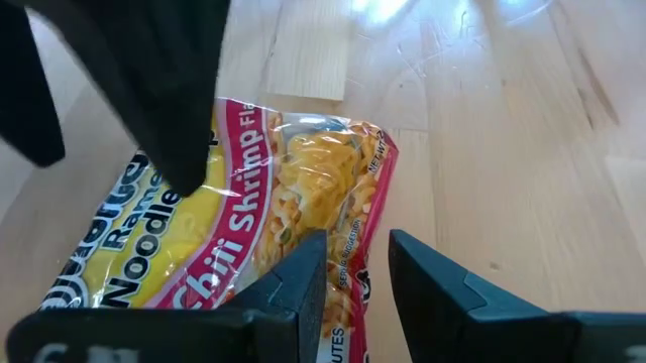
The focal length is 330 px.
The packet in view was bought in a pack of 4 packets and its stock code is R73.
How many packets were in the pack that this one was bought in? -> It was bought in a pack of 4 packets.
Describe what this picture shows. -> A shiny packet of chili shrimp ramen noodles lies on a pale wooden surface, with black gripper parts in the foreground.
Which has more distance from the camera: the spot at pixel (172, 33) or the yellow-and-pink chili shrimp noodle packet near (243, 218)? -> Between the spot at pixel (172, 33) and the yellow-and-pink chili shrimp noodle packet near (243, 218), the one that lies farther from the camera is the yellow-and-pink chili shrimp noodle packet near (243, 218).
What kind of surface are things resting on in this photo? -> They are resting on a light-coloured wooden surface.
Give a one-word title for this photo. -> Noodles
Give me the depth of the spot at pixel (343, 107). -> Seen from the camera, the spot at pixel (343, 107) lies at a depth of 177 mm.
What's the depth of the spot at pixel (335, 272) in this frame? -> The spot at pixel (335, 272) appears at a camera distance of 109 mm.
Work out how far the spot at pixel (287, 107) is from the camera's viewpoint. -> The spot at pixel (287, 107) sits 175 mm from the camera.
